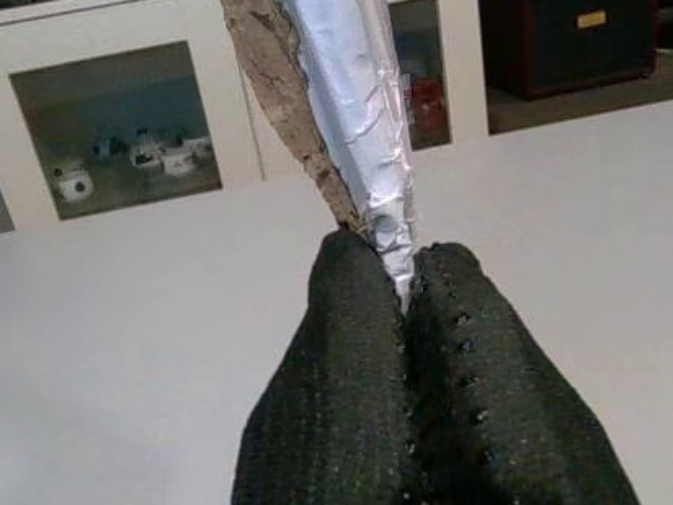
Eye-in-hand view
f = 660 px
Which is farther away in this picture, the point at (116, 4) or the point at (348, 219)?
the point at (116, 4)

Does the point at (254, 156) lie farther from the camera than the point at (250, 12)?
yes

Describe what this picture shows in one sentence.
Two dark, textured gripper fingers pinch the end of a crumpled silver and brown wrapper above a plain white surface, with white furniture with dark openings in the background.

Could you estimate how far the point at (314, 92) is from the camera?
9.5 centimeters

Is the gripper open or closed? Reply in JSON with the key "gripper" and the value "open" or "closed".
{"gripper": "closed"}

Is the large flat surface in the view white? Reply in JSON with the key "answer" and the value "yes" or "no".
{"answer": "yes"}

